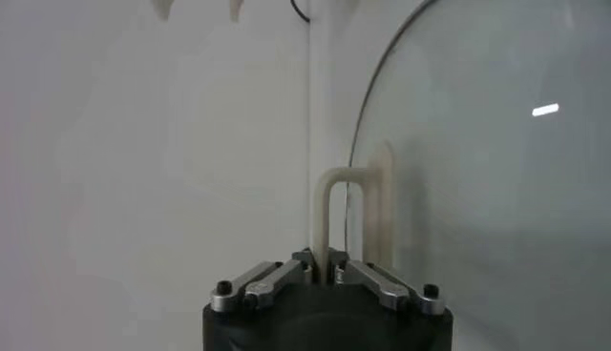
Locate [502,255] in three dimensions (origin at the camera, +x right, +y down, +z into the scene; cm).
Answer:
(9.0, 3.6, 14.3)

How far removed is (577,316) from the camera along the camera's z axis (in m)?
0.11

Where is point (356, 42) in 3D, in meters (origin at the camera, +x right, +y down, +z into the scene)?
(0.052, -0.142, 0.332)

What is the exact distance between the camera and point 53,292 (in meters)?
0.52

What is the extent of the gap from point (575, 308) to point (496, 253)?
3.7 centimetres

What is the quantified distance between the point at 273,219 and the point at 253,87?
24.9cm

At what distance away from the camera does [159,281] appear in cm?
54.1

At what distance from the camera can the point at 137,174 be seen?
1.796 ft

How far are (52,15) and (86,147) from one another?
0.24 m

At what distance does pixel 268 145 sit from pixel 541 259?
49.5 centimetres

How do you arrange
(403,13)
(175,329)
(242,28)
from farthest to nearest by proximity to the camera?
(242,28) → (175,329) → (403,13)

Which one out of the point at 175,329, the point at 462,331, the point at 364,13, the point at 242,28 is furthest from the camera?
the point at 242,28

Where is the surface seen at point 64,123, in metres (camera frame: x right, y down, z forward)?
(-0.418, -0.092, 0.535)

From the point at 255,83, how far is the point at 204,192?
0.725ft

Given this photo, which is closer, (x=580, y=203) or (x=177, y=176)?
(x=580, y=203)

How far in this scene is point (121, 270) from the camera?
534 mm

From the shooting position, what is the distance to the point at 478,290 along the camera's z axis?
6.21 inches

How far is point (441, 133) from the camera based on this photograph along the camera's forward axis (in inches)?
7.39

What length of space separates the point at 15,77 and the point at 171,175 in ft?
1.01

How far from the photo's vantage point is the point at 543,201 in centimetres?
12.3

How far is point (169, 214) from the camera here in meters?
0.55

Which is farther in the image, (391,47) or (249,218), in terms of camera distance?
(249,218)

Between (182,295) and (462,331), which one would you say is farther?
(182,295)
